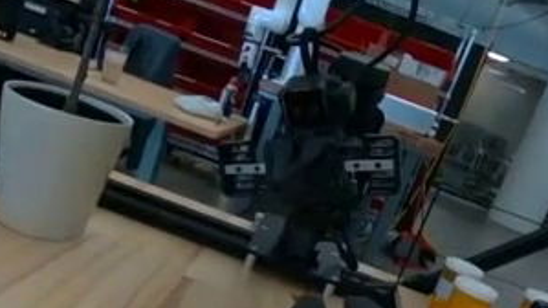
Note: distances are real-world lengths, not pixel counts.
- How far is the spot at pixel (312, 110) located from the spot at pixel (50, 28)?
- The estimated distance from the spot at pixel (50, 28) to the spot at pixel (312, 110) is 2.437 metres.
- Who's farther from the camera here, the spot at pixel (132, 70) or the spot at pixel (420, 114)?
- Between the spot at pixel (132, 70) and the spot at pixel (420, 114), the more distant from the lens is the spot at pixel (132, 70).
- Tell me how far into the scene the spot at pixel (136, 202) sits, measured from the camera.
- The distance between the camera and the spot at pixel (136, 202) comes out to 0.809 metres.
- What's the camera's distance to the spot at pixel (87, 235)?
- Measured from the camera, the spot at pixel (87, 235) is 0.674 metres away.
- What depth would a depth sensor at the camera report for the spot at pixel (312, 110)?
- From the lens, the spot at pixel (312, 110) is about 0.591 metres away.
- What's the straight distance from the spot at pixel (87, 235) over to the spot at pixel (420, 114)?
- The real-world distance between the spot at pixel (87, 235) and the spot at pixel (420, 114) is approximately 2.144 metres.
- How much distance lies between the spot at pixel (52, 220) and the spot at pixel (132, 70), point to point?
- A string stretched from the spot at pixel (52, 220) to the spot at pixel (132, 70) would measure 3.016 metres.
